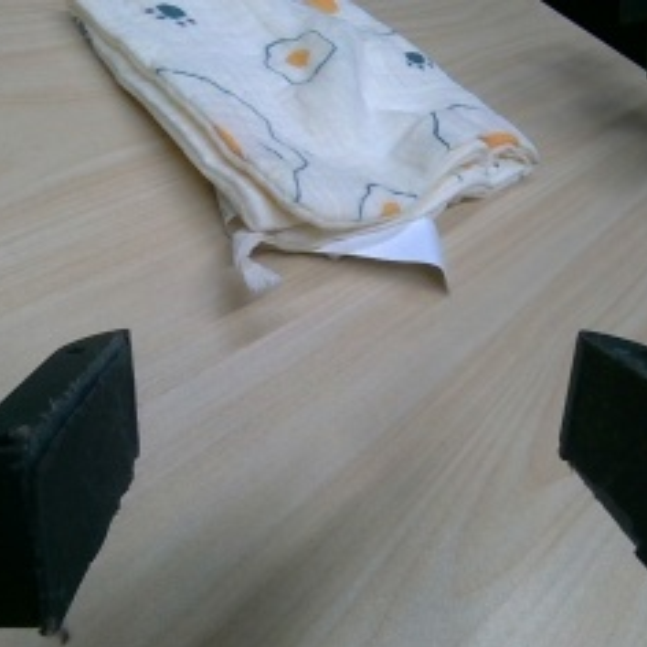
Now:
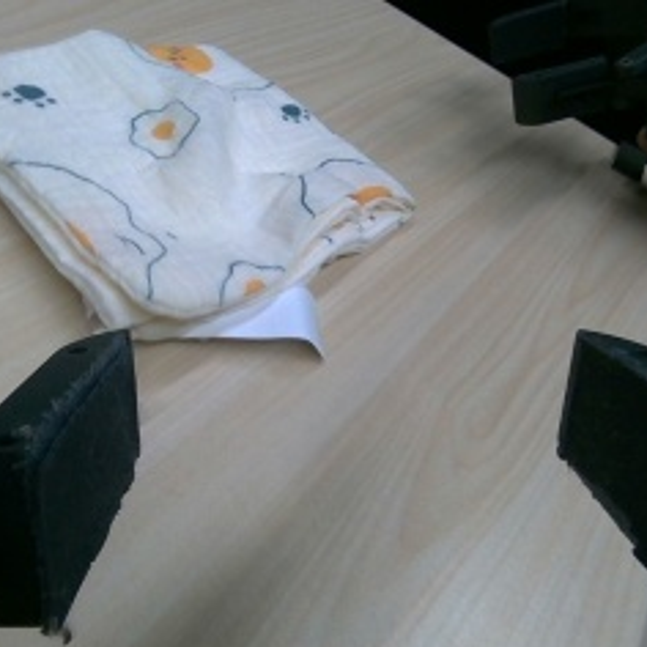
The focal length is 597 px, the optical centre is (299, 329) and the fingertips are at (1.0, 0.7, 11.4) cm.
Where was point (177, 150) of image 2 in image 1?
[312, 76]
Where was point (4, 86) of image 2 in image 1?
[147, 4]
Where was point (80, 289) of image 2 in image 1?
[224, 191]
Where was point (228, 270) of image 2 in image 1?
[366, 189]
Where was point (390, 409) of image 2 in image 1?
[516, 347]
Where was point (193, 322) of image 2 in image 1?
[329, 236]
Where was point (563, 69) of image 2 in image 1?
out of view
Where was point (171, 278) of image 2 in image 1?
[315, 186]
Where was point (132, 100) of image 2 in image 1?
[267, 28]
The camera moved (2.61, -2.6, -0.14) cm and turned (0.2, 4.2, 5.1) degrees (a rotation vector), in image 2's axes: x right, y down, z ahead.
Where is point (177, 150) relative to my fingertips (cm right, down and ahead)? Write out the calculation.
Match in image 1: (312, 76)
Lens distortion: small
With the camera's turn undone = (312, 76) rotated by (-0.2, -4.2, -5.1) degrees = (246, 80)
Shift in y = 80 - 150 = -70 px
Pixels from centre = 80 - 329 = -249 px
Depth = (focal length * move down - pixels from centre * move ahead) / shift = (597 * (-2.6) - (-249) * (-0.14)) / (-70) = (-1552.2 - 34.86) / (-70) = -1587.06 / (-70) = 22.7 cm
Right of the camera = (x - centre x) * depth / focal length = (177 - 299) * 22.7 / 597 = -4.6 cm
Down from the camera = (y - centre y) * depth / focal length = (150 - 329) * 22.7 / 597 = -6.8 cm
From the fingertips = (right, down, depth) - fingertips = (-4.6, -6.8, 22.7) - (1.0, 0.7, 11.4) = (-5.6, -7.5, 11.3) cm
Would the fingertips close on that exact spot? no
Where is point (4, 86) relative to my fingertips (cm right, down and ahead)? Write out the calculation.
Match in image 1: (147, 4)
Lens distortion: small
With the camera's turn undone = (147, 4) rotated by (-0.2, -4.2, -5.1) degrees = (71, 16)
Shift in y = 16 - 86 = -70 px
Pixels from centre = 16 - 329 = -313 px
Depth = (focal length * move down - pixels from centre * move ahead) / shift = (597 * (-2.6) - (-313) * (-0.14)) / (-70) = (-1552.2 - 43.82) / (-70) = -1596.02 / (-70) = 22.8 cm
Right of the camera = (x - centre x) * depth / focal length = (4 - 299) * 22.8 / 597 = -11.3 cm
Down from the camera = (y - centre y) * depth / focal length = (86 - 329) * 22.8 / 597 = -9.3 cm
From the fingertips = (right, down, depth) - fingertips = (-11.3, -9.3, 22.8) - (1.0, 0.7, 11.4) = (-12.3, -10.0, 11.4) cm
Would the fingertips close on that exact spot? no
